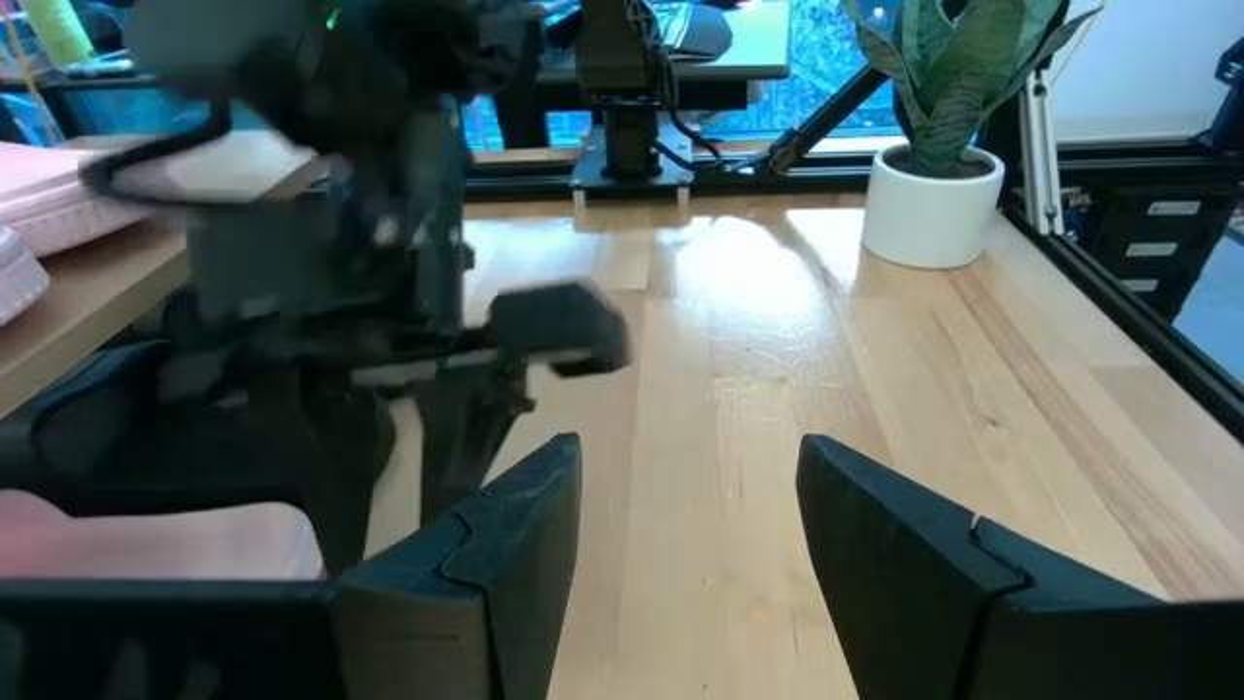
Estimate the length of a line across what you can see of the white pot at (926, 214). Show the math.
True size ≈ 9.7 cm
Opposite edges: (867, 199), (994, 213)
Size in the image = sqrt((994 - 867)^2 + (213 - 199)^2) = 128 px
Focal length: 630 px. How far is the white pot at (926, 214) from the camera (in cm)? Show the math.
Distance = focal length * true size / size in the image = 630 * 9.7 / 128 = 47.7 cm
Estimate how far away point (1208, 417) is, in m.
0.36
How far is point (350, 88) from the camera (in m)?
0.22
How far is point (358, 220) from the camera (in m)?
0.21
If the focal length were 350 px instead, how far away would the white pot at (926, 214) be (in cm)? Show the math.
Distance = focal length * true size / size in the image = 350 * 9.7 / 128 = 26.5 cm
